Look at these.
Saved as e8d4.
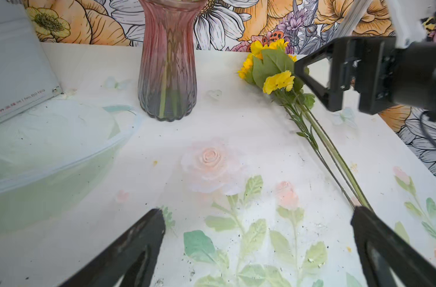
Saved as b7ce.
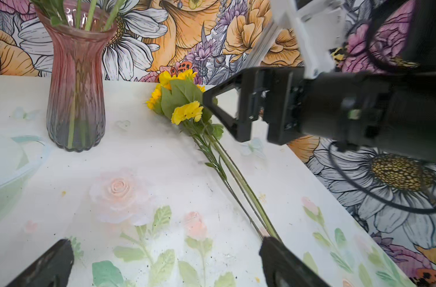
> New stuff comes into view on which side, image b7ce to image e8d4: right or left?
left
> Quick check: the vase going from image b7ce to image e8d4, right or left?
right
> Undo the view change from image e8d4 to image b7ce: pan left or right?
left
